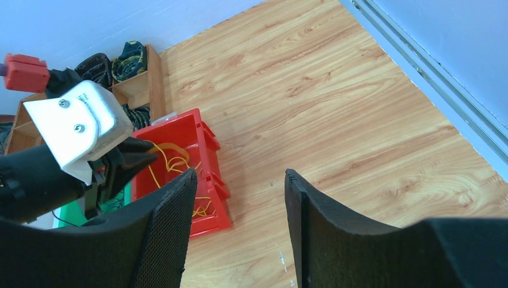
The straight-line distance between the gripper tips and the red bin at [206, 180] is twenty centimetres.
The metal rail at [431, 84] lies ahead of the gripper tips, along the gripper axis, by twenty-six centimetres.
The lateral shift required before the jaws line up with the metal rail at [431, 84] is thirty centimetres to the right.
